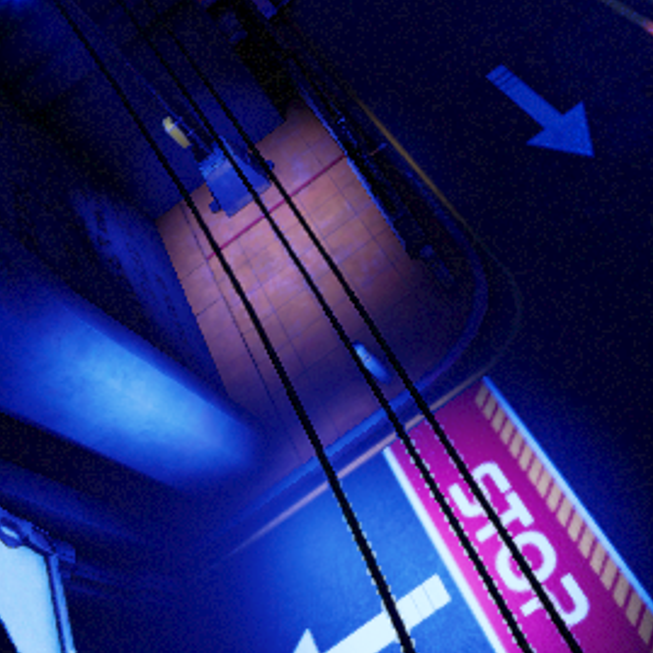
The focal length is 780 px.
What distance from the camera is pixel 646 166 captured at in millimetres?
11398

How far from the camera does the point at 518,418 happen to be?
418 inches

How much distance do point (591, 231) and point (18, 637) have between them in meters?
8.90

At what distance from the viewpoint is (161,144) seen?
14812mm

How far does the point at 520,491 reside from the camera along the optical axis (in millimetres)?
10174

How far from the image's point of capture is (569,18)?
531 inches

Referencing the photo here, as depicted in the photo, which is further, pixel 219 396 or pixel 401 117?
pixel 401 117

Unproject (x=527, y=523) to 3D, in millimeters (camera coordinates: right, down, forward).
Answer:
(2574, 2451, 9956)

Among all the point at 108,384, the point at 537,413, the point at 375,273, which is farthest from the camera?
the point at 375,273

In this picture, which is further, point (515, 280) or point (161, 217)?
point (161, 217)

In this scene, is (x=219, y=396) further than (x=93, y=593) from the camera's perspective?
Yes

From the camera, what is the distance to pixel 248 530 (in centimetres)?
1186

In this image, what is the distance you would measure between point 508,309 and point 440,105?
463 centimetres

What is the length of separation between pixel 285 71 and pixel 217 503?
839cm

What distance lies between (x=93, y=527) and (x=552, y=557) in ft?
19.2

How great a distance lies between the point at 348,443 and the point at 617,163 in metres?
5.92

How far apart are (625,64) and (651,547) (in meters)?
7.76

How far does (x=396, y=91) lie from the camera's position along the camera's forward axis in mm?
14708

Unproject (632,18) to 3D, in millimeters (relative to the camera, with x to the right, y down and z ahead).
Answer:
(5286, -5336, 12805)

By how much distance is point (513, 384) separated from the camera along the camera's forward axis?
428 inches

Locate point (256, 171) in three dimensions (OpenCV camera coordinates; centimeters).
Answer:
(-130, -299, 1459)

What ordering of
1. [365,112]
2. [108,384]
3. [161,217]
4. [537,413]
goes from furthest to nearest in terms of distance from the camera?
1. [161,217]
2. [365,112]
3. [537,413]
4. [108,384]

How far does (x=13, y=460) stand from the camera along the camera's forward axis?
33.9 feet
